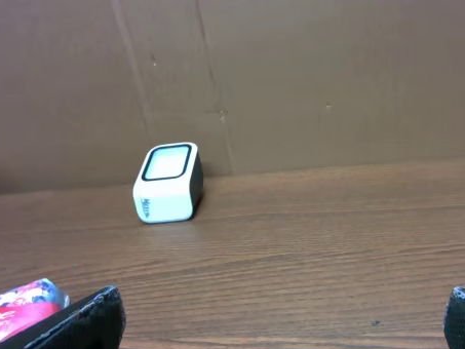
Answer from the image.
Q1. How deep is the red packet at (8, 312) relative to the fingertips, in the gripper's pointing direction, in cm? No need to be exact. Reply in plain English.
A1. The axial distance from the jaws to the red packet at (8, 312) is 14 cm.

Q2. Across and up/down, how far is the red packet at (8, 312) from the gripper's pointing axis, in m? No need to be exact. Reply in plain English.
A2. To center the red packet at (8, 312) on the tool axis, the gripper moves 0.24 m to the left and 0.15 m down.

